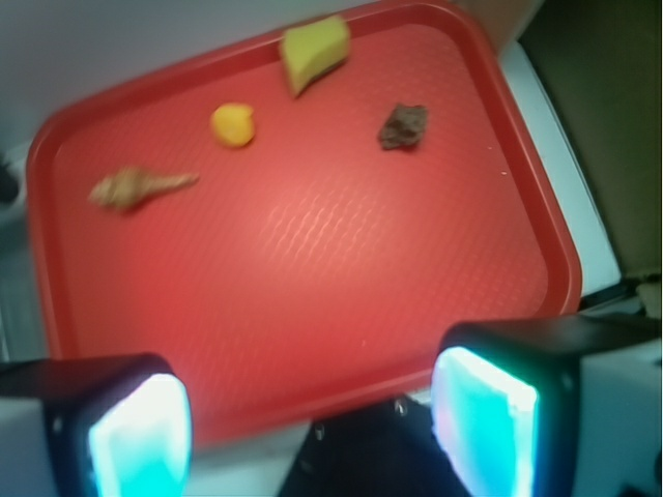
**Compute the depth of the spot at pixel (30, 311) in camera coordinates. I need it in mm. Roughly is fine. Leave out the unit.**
289

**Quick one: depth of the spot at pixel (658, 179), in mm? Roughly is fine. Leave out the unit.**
207

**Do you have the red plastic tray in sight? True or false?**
True

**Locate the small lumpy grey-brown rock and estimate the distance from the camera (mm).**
(404, 125), 249 mm

